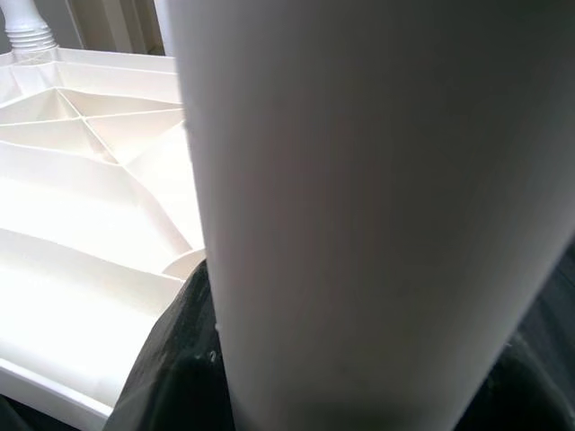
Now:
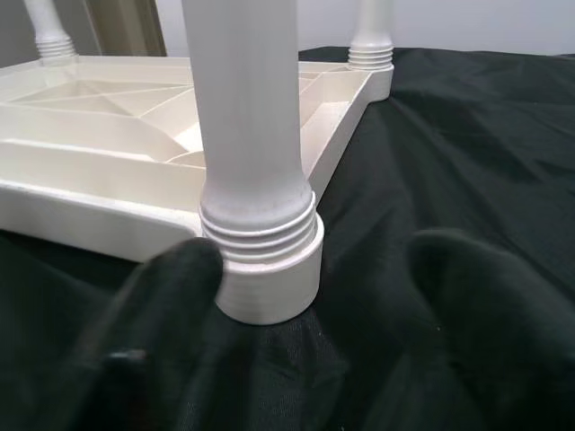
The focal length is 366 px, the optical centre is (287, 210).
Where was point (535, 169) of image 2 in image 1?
out of view
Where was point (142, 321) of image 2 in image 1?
on the gripper
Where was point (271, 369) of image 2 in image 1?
out of view
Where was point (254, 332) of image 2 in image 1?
out of view
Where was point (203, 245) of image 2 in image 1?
on the gripper
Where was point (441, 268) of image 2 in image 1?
on the gripper
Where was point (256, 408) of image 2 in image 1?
out of view
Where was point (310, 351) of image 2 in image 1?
out of view
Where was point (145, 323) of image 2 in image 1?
on the gripper
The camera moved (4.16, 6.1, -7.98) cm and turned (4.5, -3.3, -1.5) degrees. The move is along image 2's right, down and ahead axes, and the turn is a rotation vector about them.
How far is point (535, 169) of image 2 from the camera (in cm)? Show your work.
Match in image 1: out of view, so can't triangulate
Estimated depth ≈ 22.9 cm
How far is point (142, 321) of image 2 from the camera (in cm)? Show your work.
Match in image 1: it moves with the camera, so can't triangulate
Estimated depth ≈ 6.1 cm
